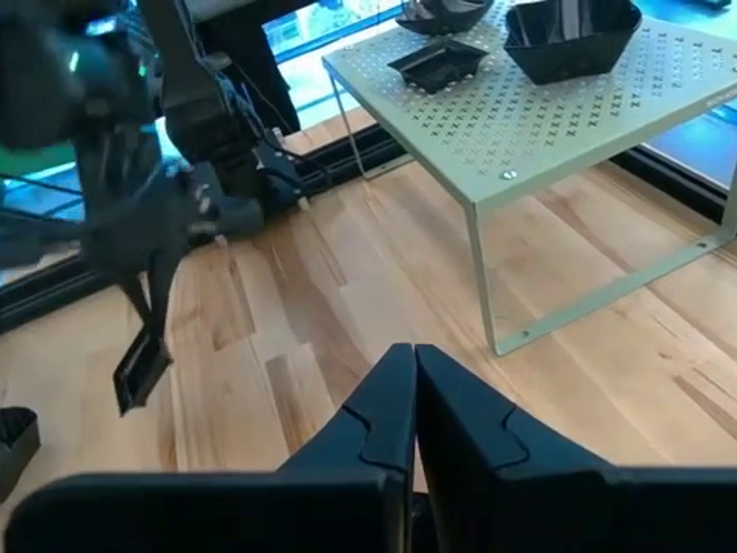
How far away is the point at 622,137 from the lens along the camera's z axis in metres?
0.30

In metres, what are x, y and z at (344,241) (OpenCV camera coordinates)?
(-0.026, -0.037, 0.540)

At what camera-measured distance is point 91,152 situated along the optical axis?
0.32m

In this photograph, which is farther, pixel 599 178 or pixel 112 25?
pixel 599 178

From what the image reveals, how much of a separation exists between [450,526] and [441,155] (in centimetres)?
28.0

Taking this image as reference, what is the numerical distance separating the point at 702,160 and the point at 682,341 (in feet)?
0.69

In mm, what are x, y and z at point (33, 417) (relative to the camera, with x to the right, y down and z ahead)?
(-290, 121, 427)

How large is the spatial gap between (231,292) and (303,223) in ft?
0.39

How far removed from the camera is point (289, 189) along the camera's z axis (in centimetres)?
59.3

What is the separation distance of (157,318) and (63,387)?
7.58 inches

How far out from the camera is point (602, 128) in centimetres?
30.5

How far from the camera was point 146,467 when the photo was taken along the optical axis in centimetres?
39.7

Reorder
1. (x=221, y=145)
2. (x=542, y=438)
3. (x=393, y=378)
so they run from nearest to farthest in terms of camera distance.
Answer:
(x=542, y=438)
(x=393, y=378)
(x=221, y=145)

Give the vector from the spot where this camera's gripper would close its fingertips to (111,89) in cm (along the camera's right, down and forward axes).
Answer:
(-16.6, -13.1, 18.8)

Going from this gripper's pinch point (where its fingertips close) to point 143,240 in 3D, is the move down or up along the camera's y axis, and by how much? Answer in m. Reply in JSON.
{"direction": "up", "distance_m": 0.042}

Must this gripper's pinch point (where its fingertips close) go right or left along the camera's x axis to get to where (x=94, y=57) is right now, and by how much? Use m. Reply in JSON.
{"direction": "left", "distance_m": 0.169}

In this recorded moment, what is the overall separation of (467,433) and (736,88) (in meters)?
0.35

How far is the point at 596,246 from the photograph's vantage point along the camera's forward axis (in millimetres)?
442

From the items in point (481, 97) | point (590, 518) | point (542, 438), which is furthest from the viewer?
point (481, 97)

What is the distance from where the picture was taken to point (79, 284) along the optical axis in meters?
0.58

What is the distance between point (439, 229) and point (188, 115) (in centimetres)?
28.3

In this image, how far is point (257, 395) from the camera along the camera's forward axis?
42.2cm

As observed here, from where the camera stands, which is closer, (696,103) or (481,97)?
(696,103)

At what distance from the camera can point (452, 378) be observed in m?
0.09

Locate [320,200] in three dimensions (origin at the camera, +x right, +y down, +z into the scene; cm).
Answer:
(-5.9, -9.3, 60.8)

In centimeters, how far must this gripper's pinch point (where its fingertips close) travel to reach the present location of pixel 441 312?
33.0

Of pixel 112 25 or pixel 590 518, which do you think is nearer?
pixel 590 518
